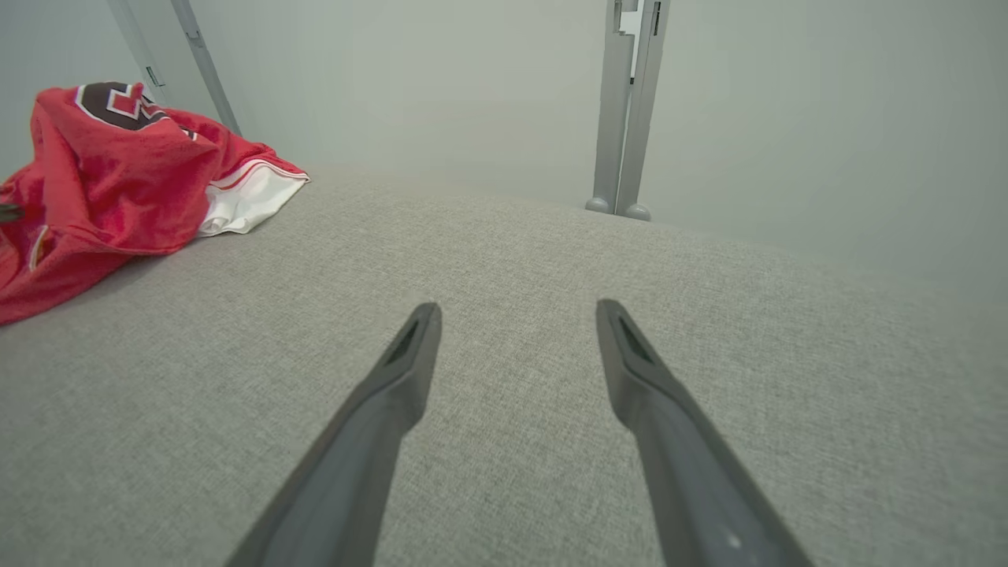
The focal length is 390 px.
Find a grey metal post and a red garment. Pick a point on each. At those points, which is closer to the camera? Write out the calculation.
Grey metal post: at (218, 99), depth ≈ 98.6 cm
Red garment: at (131, 158), depth ≈ 26.0 cm
Comparison: 26.0 < 98.6
Answer: red garment
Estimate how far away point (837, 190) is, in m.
0.46
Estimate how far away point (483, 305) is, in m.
0.22
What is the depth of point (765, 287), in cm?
22.7
